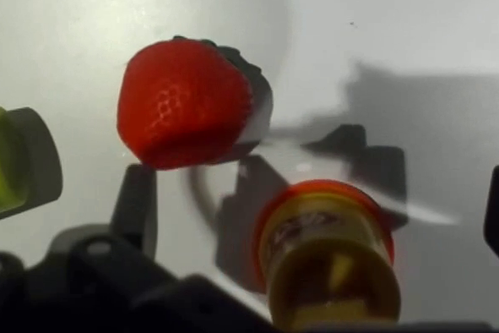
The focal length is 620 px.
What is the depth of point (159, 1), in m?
0.235
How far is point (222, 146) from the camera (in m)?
0.207
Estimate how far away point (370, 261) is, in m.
0.177
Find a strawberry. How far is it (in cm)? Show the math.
Location: (180, 100)
Edge pixels: (118, 103), (252, 103)
Size in pixels = 252 − 118 = 134 px
True size ≈ 4.4 cm
Distance from the camera = focal length × true size ÷ size in pixels = 620 × 4.4 ÷ 134 = 20.4 cm
